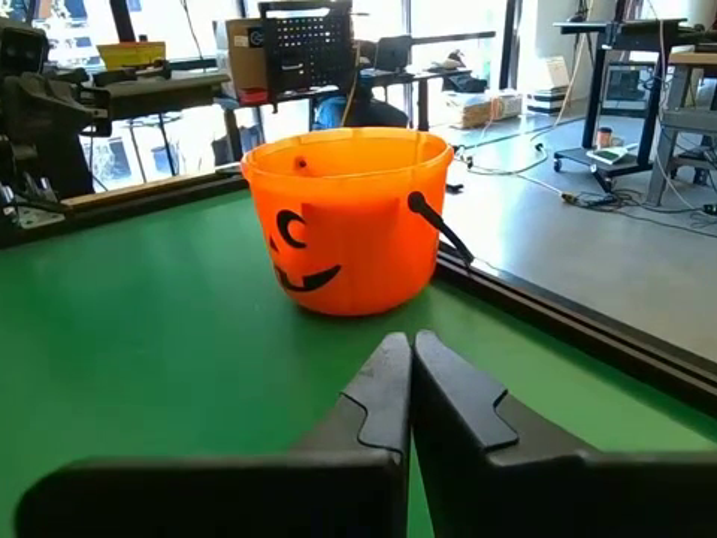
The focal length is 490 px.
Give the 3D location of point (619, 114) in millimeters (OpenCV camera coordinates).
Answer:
(2318, -1373, 4241)

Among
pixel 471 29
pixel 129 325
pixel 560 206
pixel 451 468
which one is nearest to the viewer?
pixel 451 468

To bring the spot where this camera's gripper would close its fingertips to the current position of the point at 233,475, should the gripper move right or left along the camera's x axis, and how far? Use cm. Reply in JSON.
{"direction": "left", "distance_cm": 2.1}

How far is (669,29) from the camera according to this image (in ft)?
8.85

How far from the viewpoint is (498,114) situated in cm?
521.4

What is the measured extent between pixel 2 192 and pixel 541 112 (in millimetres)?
5709

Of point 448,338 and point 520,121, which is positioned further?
point 520,121

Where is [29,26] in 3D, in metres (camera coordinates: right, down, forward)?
(-0.339, -0.250, 0.499)

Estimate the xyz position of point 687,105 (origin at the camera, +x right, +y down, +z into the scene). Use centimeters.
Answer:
(187.8, -93.2, 270.4)

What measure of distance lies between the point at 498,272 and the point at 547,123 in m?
5.10

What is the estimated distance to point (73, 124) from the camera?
490mm

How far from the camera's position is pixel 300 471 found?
0.113 feet

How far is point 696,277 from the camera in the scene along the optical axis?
6.956 ft

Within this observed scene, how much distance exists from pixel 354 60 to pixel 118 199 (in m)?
2.12

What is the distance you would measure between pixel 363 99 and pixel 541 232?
1322 millimetres

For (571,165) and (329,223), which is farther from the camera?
(571,165)

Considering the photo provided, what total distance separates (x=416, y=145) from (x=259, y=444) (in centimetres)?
30.3

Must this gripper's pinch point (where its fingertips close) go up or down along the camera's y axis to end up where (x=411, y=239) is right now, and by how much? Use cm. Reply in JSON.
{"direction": "up", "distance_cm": 4.2}

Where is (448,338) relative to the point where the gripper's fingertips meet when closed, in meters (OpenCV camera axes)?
(0.061, 0.038, 0.284)

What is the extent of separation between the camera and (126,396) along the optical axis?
1.159ft

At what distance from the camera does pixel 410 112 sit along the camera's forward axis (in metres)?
3.74

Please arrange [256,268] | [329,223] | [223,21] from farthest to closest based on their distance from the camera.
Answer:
[223,21] → [256,268] → [329,223]

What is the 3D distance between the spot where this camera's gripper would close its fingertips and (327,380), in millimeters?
258

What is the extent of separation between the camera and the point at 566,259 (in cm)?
236.0

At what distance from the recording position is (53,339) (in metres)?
0.43

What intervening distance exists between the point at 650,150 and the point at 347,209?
3.54 metres

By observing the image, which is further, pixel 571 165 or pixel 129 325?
pixel 571 165
